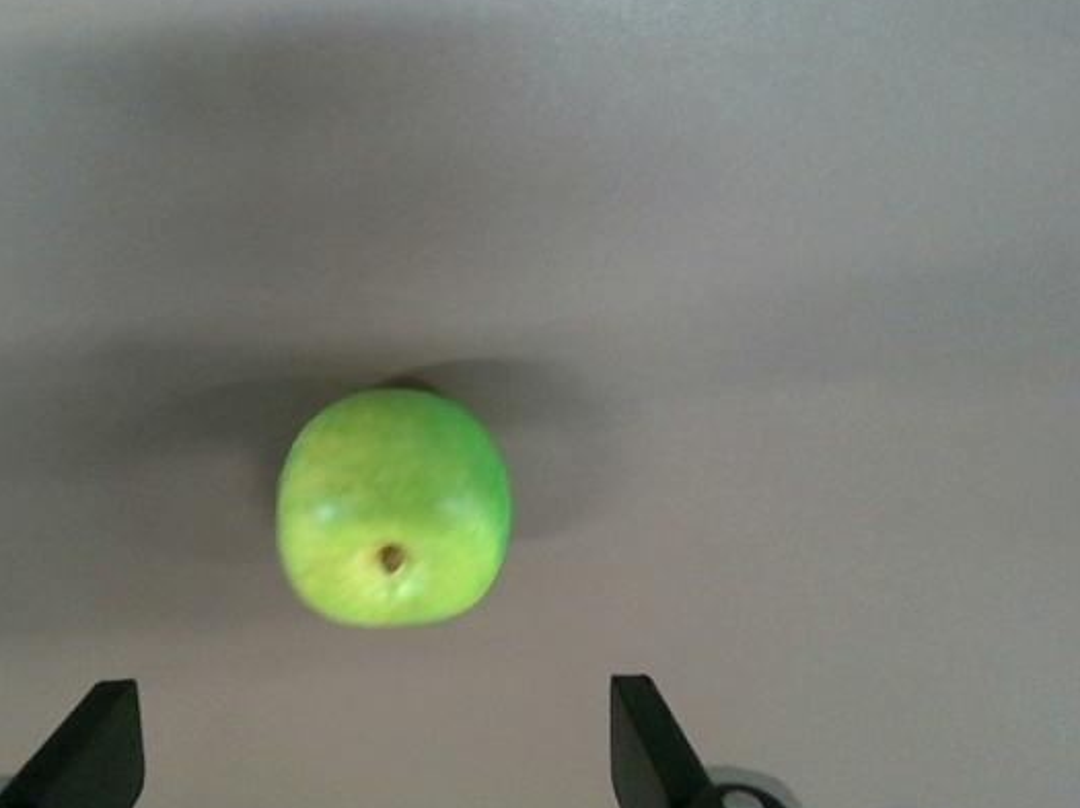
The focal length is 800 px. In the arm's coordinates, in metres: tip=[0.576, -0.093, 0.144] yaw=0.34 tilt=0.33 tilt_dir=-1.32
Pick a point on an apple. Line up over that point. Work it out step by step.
Apple: pixel (393, 490)
Going straight down, the gripper lands at: (397, 481)
Offset right in the picture: about -0.001 m
Offset up in the picture: about -0.003 m
Picture right, in the arm's axes = (cos(yaw), sin(yaw)) = (cos(0.34), sin(0.34)) = (0.943, 0.333)
Picture up, in the arm's axes = (-sin(yaw), cos(yaw)) = (-0.333, 0.943)
Move = offset right * picture right + offset up * picture up = -0.001 * (0.943, 0.333) + (-0.003) * (-0.333, 0.943) = (0.000, -0.003) m
Goal = tip + move = (0.576, -0.093) + (0.000, -0.003) = (0.576, -0.096) m
Distance to move = sqrt(0.000^2 + (-0.003)^2) = 0.003 m
Lined up before moving (within 0.02 m)? 0.003 < 0.02, so yes
